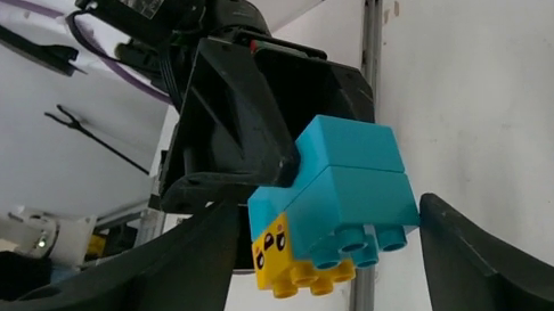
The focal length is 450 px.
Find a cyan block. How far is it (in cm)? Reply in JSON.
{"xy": [356, 212], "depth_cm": 13.3}
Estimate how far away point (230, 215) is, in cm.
13.7
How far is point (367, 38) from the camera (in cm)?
65.0
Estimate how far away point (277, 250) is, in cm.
16.0
